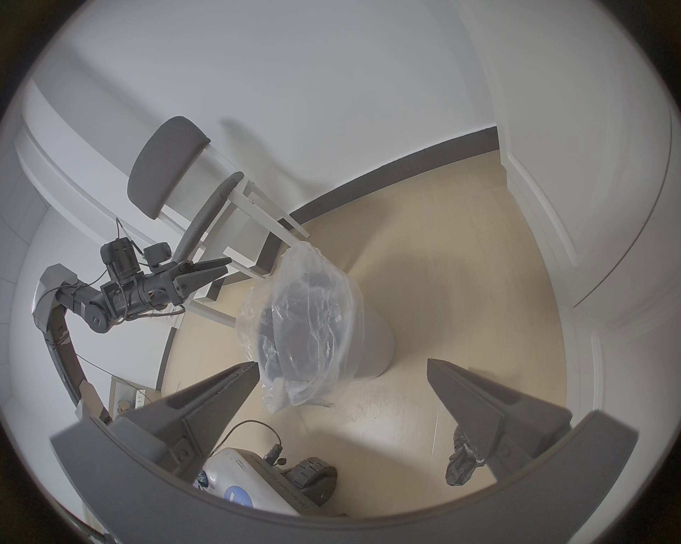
Is the separation between the surface at 488,338 and the camera under 62 cm?
Options: No | Yes
-> Yes
How far does the camera sit from the surface at 268,149?
Options: 62.8 cm | 41.2 cm
-> 62.8 cm
Say the depth of the surface at 198,333.
Options: 134.1 cm | 86.2 cm | 208.6 cm | 324.5 cm
-> 134.1 cm
Find the depth of the surface at 440,217.
Options: 23.1 cm | 49.2 cm
-> 49.2 cm
If I'm looking through this camera, how far away is the surface at 452,265?
Options: 29.2 cm | 41.3 cm | 20.7 cm
-> 41.3 cm
how far apart the surface at 452,404 and the surface at 189,370
Options: 187.1 cm | 53.2 cm | 99.8 cm | 28.4 cm
-> 187.1 cm
I want the one farther from the camera, the surface at 452,404 or the surface at 189,370.
Options: the surface at 452,404 | the surface at 189,370
-> the surface at 189,370
